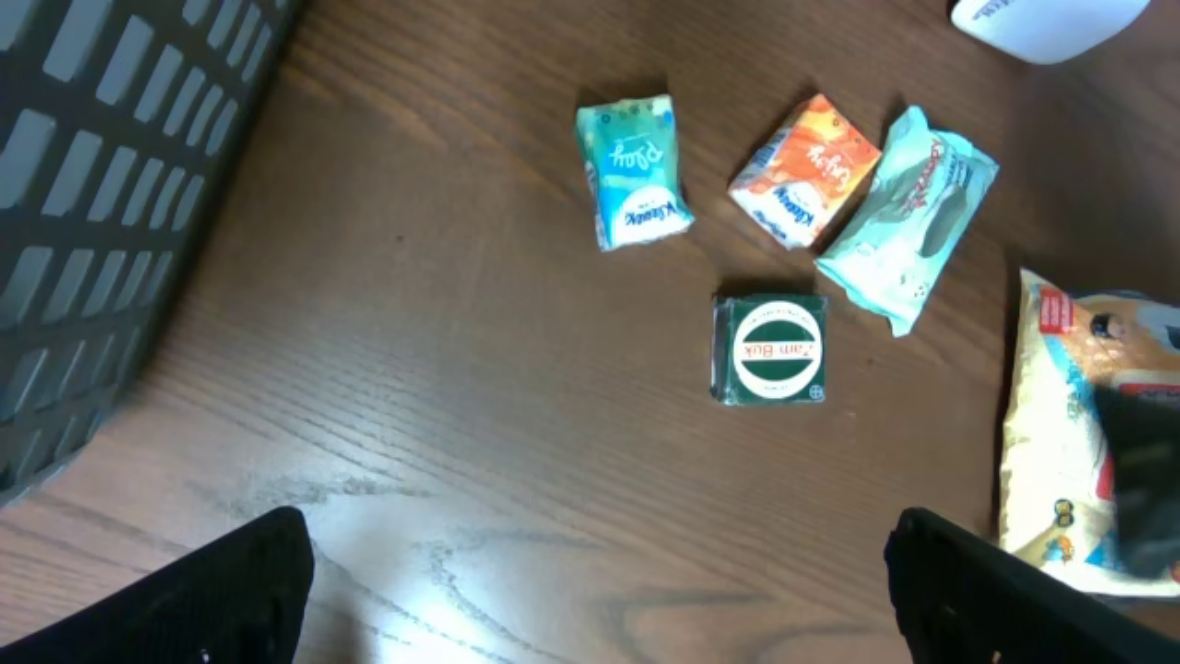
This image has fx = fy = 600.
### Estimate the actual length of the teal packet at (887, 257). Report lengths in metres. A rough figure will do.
0.11 metres

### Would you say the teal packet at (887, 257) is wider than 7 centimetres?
No

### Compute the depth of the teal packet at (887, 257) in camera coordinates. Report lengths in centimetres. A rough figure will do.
34 centimetres

